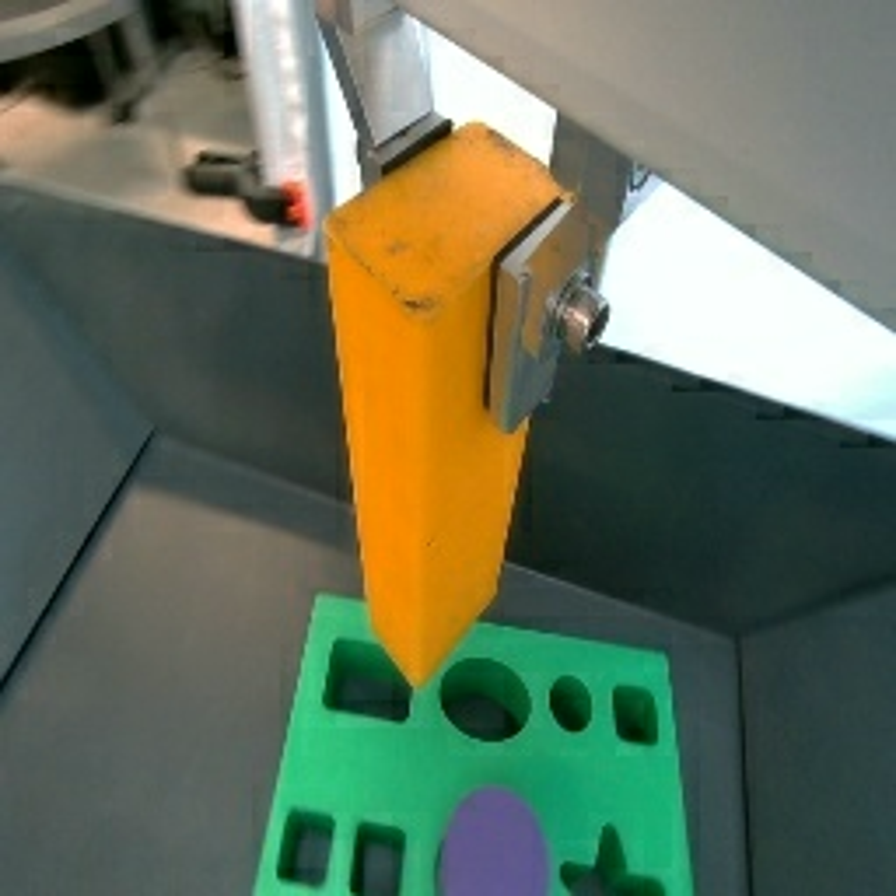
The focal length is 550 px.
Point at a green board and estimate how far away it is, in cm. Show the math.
Pixel: (376, 771)
Opposite edges: (288, 745), (673, 745)
Size in pixels = 673 - 288 = 385 px
Actual size ~ 22.7 cm
Depth = focal length * actual size / size in pixels = 550 * 22.7 / 385 = 32.4 cm
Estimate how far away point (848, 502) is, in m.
0.339
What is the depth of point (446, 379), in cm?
12.4
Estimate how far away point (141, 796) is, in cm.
34.2
